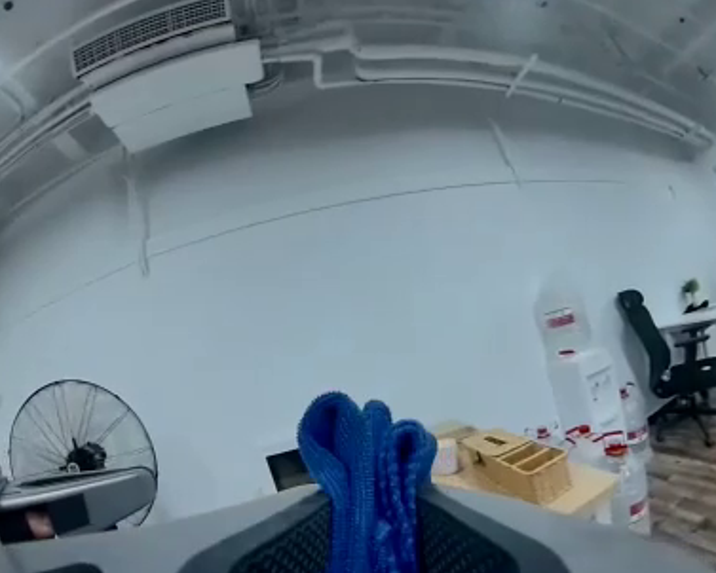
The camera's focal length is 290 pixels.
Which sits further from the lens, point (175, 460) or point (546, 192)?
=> point (546, 192)
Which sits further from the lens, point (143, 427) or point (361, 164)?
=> point (361, 164)
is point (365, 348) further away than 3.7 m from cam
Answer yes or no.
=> no
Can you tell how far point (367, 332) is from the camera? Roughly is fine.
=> 1.6 m
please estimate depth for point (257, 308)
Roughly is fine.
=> 1.7 m
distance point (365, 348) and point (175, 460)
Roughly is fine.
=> 1.3 m
